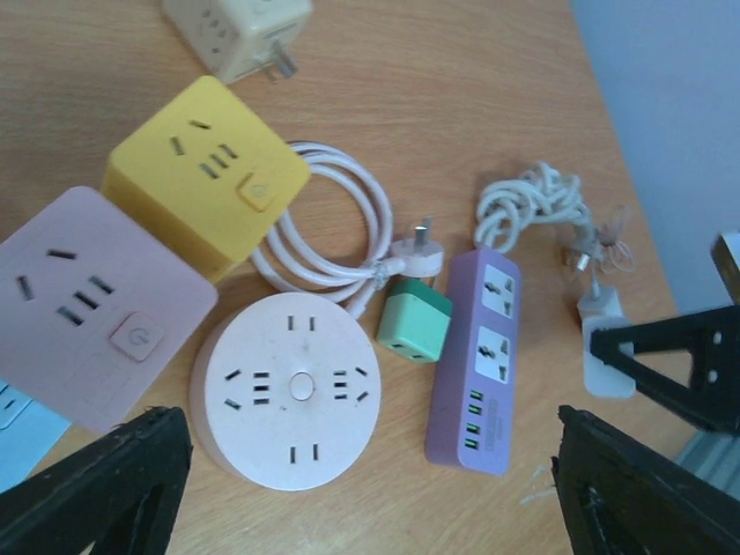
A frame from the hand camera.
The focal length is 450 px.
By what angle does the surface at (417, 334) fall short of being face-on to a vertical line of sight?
~5 deg
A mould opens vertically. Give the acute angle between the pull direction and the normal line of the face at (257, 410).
~1 deg
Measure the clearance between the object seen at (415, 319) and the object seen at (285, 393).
~2.5 centimeters
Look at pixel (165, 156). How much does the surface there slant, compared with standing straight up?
~89 deg
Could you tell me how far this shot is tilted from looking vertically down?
~38 deg
